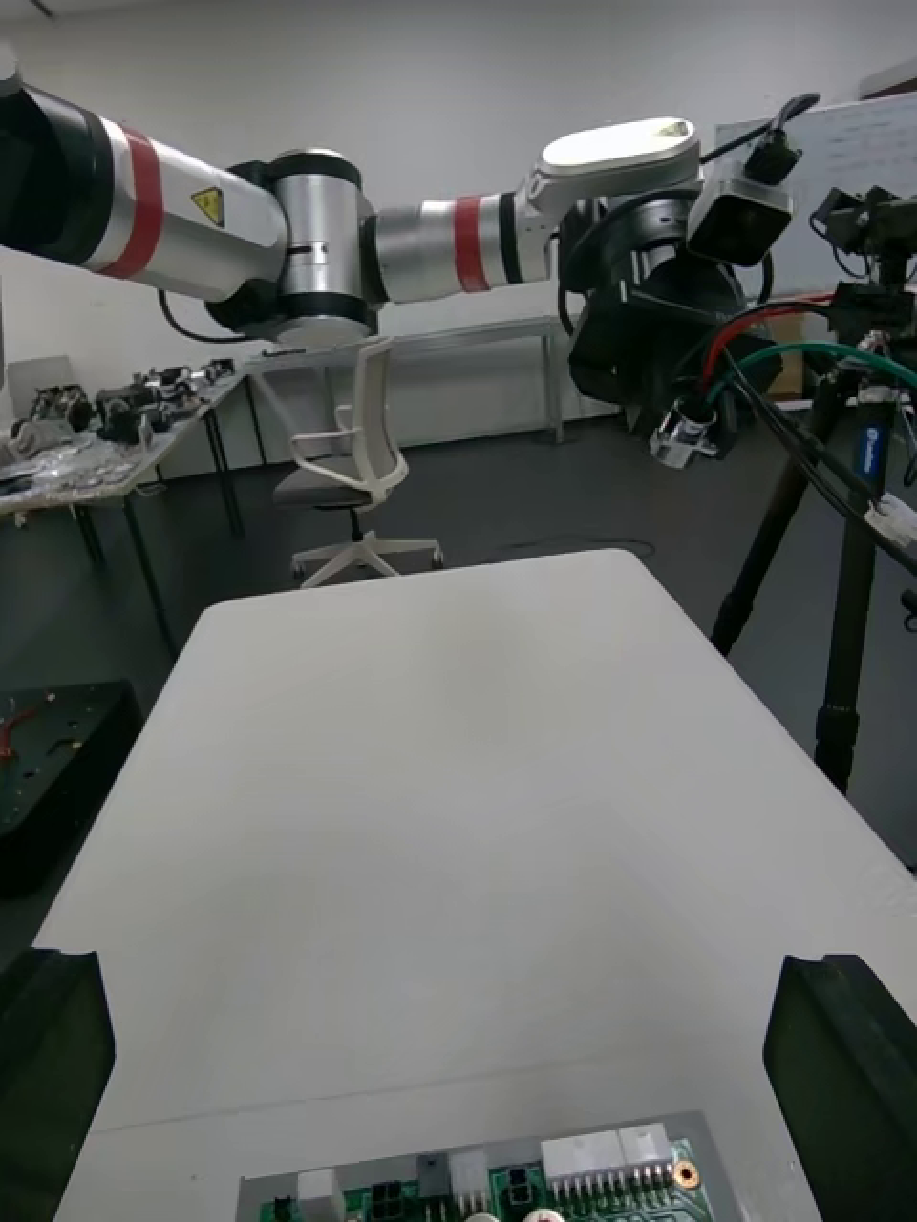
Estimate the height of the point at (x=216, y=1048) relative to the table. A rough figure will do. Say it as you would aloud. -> Zero millimetres.
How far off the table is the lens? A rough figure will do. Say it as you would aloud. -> Four hundred eighty-one millimetres.
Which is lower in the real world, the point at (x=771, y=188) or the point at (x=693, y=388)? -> The point at (x=693, y=388).
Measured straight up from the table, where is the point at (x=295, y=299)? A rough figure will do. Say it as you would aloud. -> Four hundred sixty-nine millimetres.
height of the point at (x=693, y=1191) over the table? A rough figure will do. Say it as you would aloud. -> One hundred fifty-two millimetres.
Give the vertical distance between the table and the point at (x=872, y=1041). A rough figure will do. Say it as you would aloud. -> Four hundred millimetres.
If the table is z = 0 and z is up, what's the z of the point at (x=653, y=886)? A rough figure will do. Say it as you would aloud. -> Zero millimetres.
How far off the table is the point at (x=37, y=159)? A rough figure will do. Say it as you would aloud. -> Five hundred fifty-four millimetres.
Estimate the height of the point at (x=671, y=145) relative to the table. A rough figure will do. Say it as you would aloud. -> Five hundred thirty-three millimetres.
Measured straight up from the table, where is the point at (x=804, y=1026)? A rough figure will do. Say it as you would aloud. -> Three hundred ninety-three millimetres.
